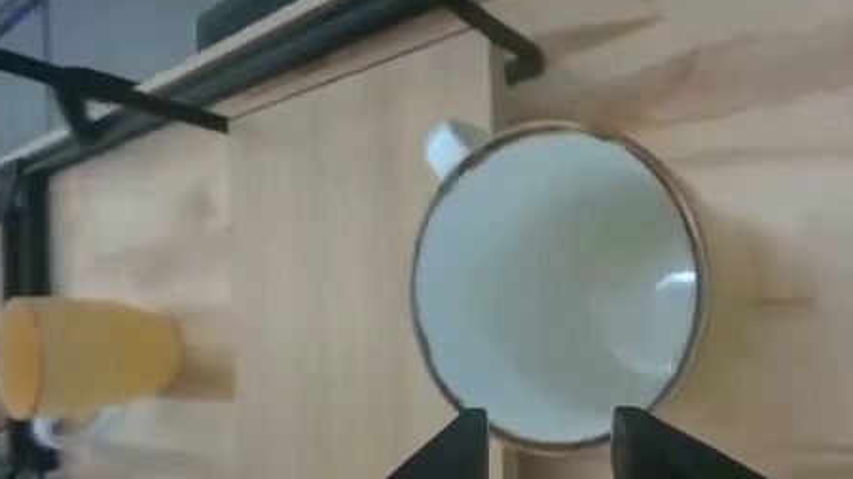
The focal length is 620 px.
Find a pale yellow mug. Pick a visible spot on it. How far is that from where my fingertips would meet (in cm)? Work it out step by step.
Where the fingertips would meet: at (550, 429), depth ≈ 10.9 cm
Pale yellow mug: at (86, 351), depth ≈ 42.4 cm
Forward = object depth - fingertip depth = 42.4 - 10.9 = 31.5 cm
Right of the fingertips ≈ -29.1 cm
Down from the fingertips ≈ 0.0 cm
Distance = √(forward² + right² + down²) = √(31.5² + (-29.1)² + 0.0²) = 42.9 cm
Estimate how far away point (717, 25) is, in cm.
25.7
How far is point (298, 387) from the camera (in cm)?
33.6
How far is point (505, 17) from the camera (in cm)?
31.5
